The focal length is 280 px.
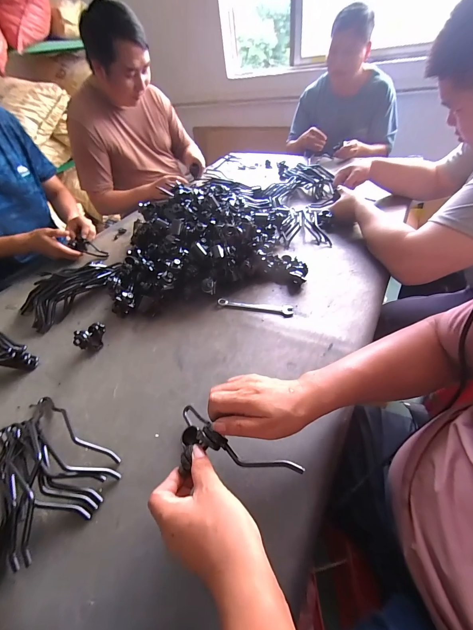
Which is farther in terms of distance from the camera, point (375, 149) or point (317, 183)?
point (375, 149)

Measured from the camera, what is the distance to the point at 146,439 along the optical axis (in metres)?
0.423

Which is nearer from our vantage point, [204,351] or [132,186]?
[204,351]

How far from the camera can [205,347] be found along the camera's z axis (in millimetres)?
546

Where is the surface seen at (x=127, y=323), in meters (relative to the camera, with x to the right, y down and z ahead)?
(-0.248, 0.019, 0.631)

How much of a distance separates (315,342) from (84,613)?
1.519 feet

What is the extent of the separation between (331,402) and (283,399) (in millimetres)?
62

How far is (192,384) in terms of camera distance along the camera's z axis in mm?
488

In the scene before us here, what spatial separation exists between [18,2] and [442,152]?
2404 millimetres

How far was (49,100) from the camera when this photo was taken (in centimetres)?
148.4

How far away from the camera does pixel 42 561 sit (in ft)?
1.066

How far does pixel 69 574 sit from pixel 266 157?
5.129 ft

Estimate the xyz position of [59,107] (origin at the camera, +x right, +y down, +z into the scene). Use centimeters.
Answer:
(-96.8, -113.8, 151.8)

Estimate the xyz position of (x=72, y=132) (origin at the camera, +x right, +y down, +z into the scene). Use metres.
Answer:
(-0.598, -0.668, 1.014)

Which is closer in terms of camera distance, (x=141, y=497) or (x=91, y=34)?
(x=141, y=497)

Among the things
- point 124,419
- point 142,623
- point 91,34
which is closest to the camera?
point 142,623

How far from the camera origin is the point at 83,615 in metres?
0.286

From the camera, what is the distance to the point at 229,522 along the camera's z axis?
0.238 metres

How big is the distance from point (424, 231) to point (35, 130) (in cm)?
193.4

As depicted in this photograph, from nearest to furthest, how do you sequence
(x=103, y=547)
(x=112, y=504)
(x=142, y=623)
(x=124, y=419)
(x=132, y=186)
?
(x=142, y=623) → (x=103, y=547) → (x=112, y=504) → (x=124, y=419) → (x=132, y=186)

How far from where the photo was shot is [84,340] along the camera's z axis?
1.785 feet

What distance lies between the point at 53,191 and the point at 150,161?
0.419 meters

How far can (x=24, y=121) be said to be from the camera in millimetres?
1439
